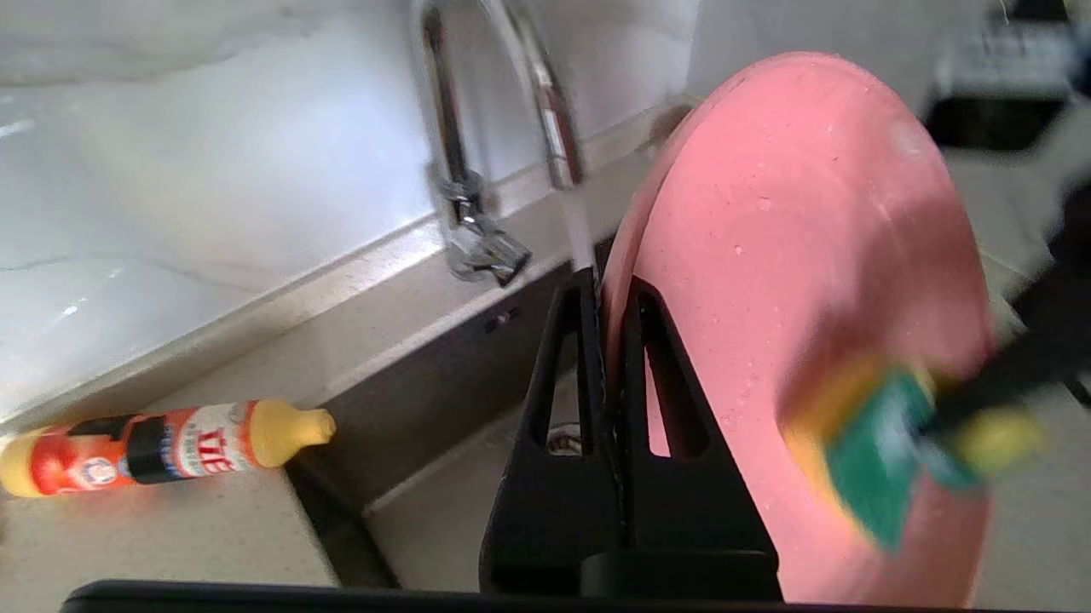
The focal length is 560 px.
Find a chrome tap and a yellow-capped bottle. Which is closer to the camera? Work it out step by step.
Chrome tap: pixel (545, 103), depth: about 28.2 cm
Yellow-capped bottle: pixel (162, 446), depth: about 39.3 cm
Depths: 28.2 < 39.3
Closer: chrome tap
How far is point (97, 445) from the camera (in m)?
0.396
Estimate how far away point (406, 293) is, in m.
0.518
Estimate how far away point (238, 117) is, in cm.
38.2
